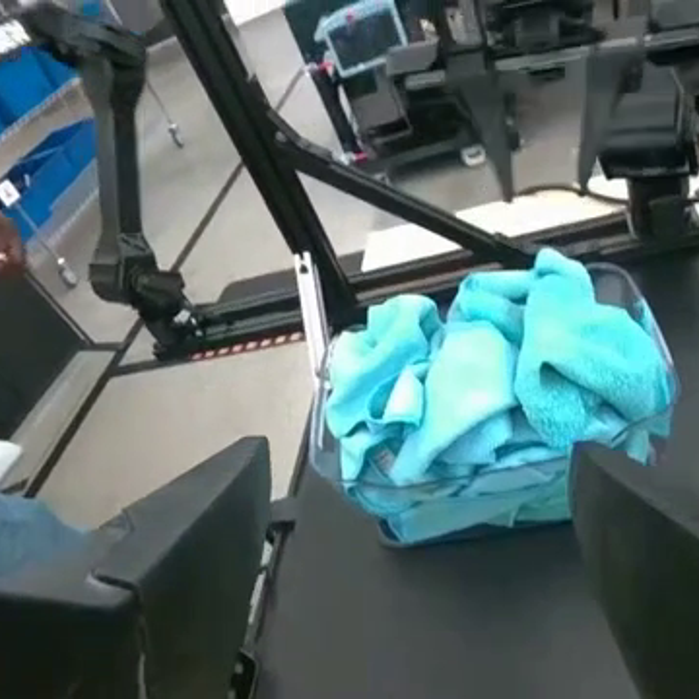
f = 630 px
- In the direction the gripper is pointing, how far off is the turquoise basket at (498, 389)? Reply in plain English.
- Along where the gripper points, the separation between its tips and the turquoise basket at (498, 389) is 27.1 cm.
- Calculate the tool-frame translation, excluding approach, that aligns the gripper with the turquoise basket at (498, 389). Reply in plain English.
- To center the turquoise basket at (498, 389) on the tool axis, the gripper moves 7.2 cm right and 10.6 cm down.
